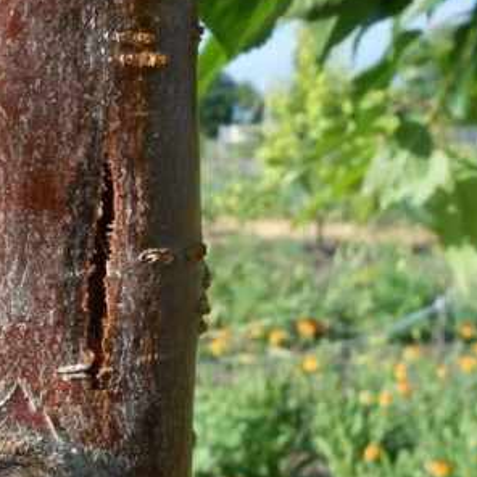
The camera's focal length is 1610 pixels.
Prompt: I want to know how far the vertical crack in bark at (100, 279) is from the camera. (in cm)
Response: Somewhere near 29.5 cm.

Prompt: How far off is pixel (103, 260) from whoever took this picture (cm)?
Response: Depth: 29.5 cm.

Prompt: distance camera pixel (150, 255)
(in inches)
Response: Depth: 11.7 in.

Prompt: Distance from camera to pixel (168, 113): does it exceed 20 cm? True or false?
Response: true

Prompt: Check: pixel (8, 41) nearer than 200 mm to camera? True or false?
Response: false

